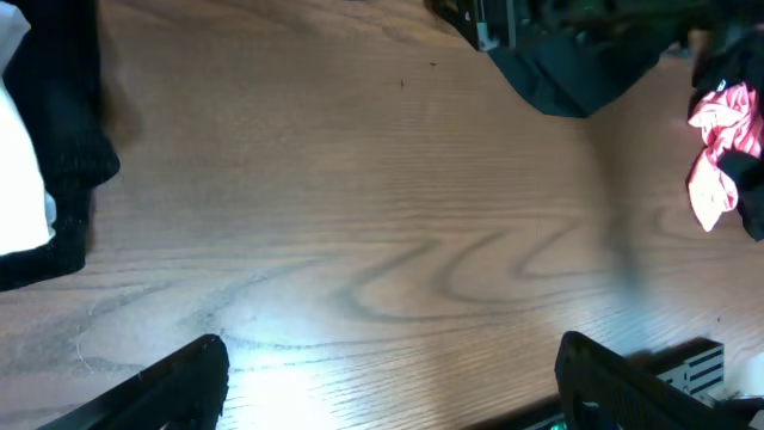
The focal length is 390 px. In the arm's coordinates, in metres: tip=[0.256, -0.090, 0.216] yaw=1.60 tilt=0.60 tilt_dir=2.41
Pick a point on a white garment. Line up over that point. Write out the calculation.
White garment: pixel (25, 233)
Where the gripper would land: (258, 248)
Error right in the image ≈ -0.116 m
Error up in the image ≈ 0.020 m
Image right, in the arm's axes = (cos(yaw), sin(yaw)) = (cos(1.60), sin(1.60)) = (-0.029, 1.000)
Image up, in the arm's axes = (-sin(yaw), cos(yaw)) = (-1.000, -0.029)
Move = error right × image right + error up × image up = -0.116 × (-0.029, 1.000) + 0.020 × (-1.000, -0.029) = (-0.017, -0.117) m
Goal = tip + move = (0.256, -0.090) + (-0.017, -0.117) = (0.239, -0.207) m
Distance to move = √((-0.017)² + (-0.117)²) = 0.118 m
Already lined up (within 0.02 m)? 0.118 ≥ 0.02, so no
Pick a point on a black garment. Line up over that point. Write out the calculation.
Black garment: pixel (51, 77)
Where the gripper would land: (258, 248)
Error right in the image ≈ -0.108 m
Error up in the image ≈ 0.098 m
Image right, in the arm's axes = (cos(yaw), sin(yaw)) = (cos(1.60), sin(1.60)) = (-0.029, 1.000)
Image up, in the arm's axes = (-sin(yaw), cos(yaw)) = (-1.000, -0.029)
Move = error right × image right + error up × image up = -0.108 × (-0.029, 1.000) + 0.098 × (-1.000, -0.029) = (-0.095, -0.111) m
Goal = tip + move = (0.256, -0.090) + (-0.095, -0.111) = (0.161, -0.201) m
Distance to move = √((-0.095)² + (-0.111)²) = 0.146 m
Already lined up (within 0.02 m)? 0.146 ≥ 0.02, so no
